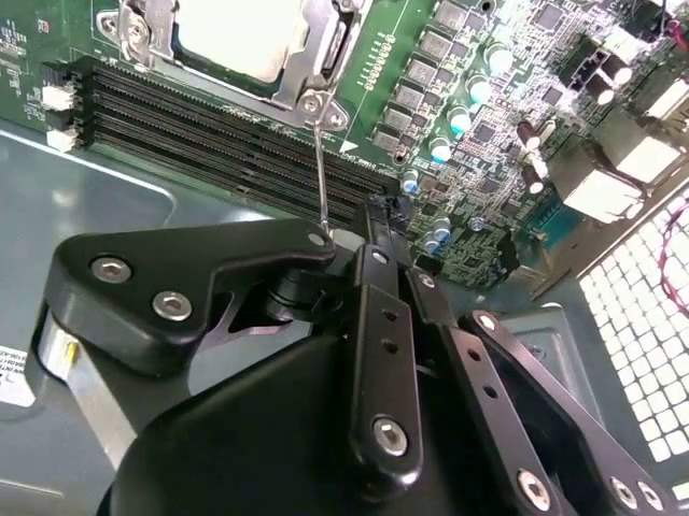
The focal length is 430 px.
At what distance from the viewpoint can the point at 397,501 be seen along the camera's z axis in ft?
0.201

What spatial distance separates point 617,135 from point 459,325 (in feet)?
0.339

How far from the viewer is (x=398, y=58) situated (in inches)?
6.31

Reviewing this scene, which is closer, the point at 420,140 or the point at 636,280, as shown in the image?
the point at 636,280

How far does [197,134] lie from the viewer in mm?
188

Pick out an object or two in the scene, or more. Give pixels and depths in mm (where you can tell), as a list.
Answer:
- silvery cpu cover (313, 59): 158 mm
- thin wire locking lever (319, 161)

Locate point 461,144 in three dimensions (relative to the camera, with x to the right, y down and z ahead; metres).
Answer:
(0.050, -0.047, 0.181)

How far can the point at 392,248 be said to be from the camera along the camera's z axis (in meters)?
0.132

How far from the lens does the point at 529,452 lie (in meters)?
0.071

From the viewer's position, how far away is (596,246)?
17.4cm

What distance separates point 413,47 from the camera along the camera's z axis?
0.515 ft

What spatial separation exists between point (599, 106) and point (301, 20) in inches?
4.64

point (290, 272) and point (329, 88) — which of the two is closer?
point (290, 272)

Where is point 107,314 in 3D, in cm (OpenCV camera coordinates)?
(-3.6, 0.9, 6.5)

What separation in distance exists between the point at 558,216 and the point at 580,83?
6.2 cm

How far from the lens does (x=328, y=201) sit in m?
0.205

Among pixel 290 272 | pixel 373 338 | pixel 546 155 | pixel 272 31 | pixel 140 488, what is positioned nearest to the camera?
pixel 140 488

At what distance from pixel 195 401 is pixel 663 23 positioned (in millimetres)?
166
